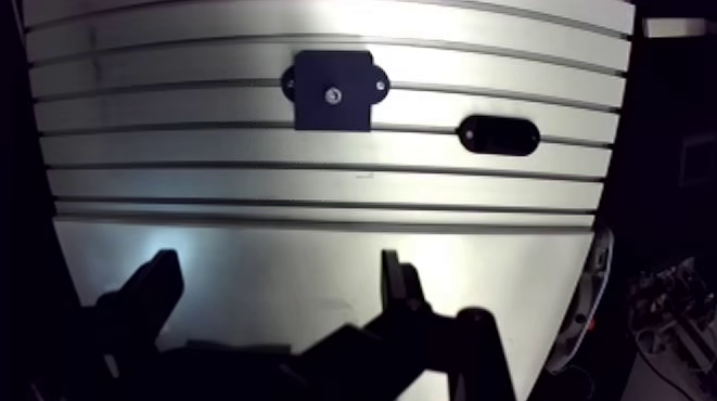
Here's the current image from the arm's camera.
> the point at (259, 208) further than 110 cm from cam
Yes or no?
no
> the point at (550, 17) further than 30 cm from cam
Yes or no?
yes
> the point at (53, 36) further than 31 cm from cam
Yes or no?
yes
> the point at (380, 241) further than 100 cm from cam
Yes or no?
no
> the point at (522, 360) further than 100 cm from cam
Yes or no?
no
> the point at (536, 373) further than 140 cm from cam
Yes or no?
no
> Let me check the distance from the point at (53, 36) to the point at (550, 17). Reply in plain English.
Around 62.0 cm.
